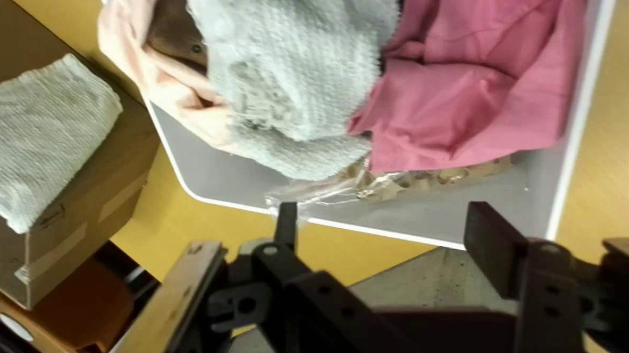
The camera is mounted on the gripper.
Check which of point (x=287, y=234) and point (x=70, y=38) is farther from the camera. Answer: Point (x=70, y=38)
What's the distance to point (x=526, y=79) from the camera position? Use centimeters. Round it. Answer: About 26 cm
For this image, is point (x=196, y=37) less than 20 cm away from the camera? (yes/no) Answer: No
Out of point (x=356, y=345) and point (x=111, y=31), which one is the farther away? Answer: Point (x=111, y=31)
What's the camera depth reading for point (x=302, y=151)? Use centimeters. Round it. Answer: About 33 cm
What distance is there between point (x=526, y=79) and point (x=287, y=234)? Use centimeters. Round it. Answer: About 21 cm
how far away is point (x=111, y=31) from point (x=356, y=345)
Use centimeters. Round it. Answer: About 37 cm
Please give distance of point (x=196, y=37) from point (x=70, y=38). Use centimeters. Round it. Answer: About 46 cm
